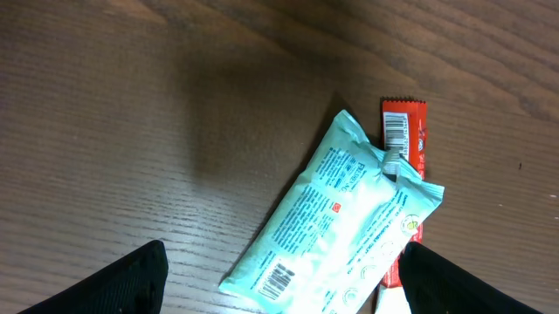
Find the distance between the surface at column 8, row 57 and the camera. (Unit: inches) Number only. 6.0
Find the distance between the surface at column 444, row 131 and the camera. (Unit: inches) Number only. 7.6
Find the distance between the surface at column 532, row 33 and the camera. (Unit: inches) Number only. 7.7
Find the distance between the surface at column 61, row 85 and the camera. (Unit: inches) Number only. 6.2
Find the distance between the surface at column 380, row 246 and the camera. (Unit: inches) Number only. 6.5
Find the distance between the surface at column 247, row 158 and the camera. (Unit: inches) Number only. 7.0
